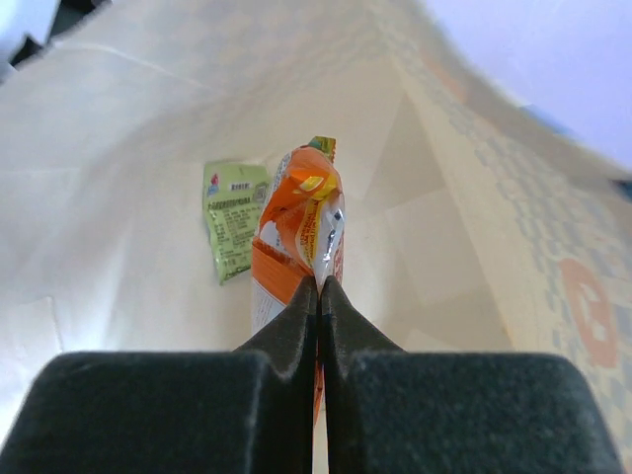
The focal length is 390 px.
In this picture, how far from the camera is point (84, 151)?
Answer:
Point (84, 151) sits 28.6 centimeters from the camera.
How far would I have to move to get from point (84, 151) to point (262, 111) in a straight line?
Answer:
The distance from point (84, 151) to point (262, 111) is 17.1 centimeters.
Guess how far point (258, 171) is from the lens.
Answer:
Measured from the camera, point (258, 171) is 37.1 centimeters away.
